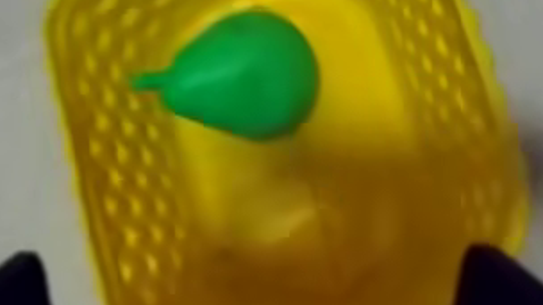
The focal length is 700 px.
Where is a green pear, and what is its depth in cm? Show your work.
Location: (245, 75)
Opposite edges: (190, 118), (306, 41)
Span in the image = √((306 - 190)² + (118 - 41)²) = 139 px
Physical span ≈ 7.5 cm
Distance from the camera = focal length × physical span / span in the image = 700 × 7.5 / 139 = 37.8 cm
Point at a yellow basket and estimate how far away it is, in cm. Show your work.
Location: (447, 49)
Opposite edges: (75, 176), (493, 71)
Span in the image = √((493 - 75)² + (176 - 71)²) = 431 px
Physical span ≈ 17.9 cm
Distance from the camera = focal length × physical span / span in the image = 700 × 17.9 / 431 = 29.1 cm
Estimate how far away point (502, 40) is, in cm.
37.2
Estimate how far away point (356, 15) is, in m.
0.386
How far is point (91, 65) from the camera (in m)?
0.324
